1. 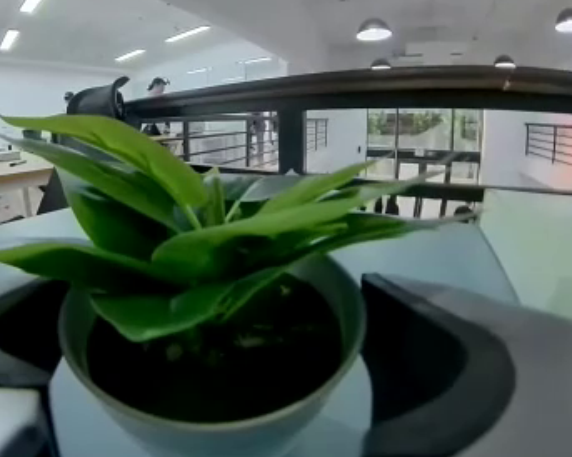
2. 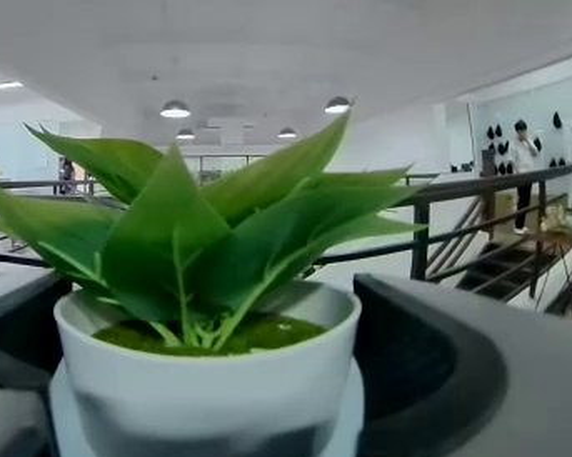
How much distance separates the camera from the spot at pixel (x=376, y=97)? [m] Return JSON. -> {"result_m": 4.81}
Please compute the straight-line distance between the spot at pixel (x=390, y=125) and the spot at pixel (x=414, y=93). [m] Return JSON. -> {"result_m": 1.00}
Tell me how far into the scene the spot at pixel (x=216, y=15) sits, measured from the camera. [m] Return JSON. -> {"result_m": 2.81}
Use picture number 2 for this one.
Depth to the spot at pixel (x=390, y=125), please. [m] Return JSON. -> {"result_m": 4.96}
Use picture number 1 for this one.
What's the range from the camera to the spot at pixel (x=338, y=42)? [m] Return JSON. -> {"result_m": 5.52}
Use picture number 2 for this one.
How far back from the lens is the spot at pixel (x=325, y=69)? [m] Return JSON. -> {"result_m": 4.94}
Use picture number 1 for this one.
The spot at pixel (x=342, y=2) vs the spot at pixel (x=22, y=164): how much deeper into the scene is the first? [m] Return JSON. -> {"result_m": 2.98}
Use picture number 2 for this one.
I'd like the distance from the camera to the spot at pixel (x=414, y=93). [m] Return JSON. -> {"result_m": 3.99}
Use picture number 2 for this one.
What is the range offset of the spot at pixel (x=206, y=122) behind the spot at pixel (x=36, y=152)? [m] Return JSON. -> {"result_m": 2.65}
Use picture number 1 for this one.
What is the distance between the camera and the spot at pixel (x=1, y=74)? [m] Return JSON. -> {"result_m": 2.57}
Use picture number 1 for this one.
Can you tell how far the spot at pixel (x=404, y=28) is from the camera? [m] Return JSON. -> {"result_m": 4.70}
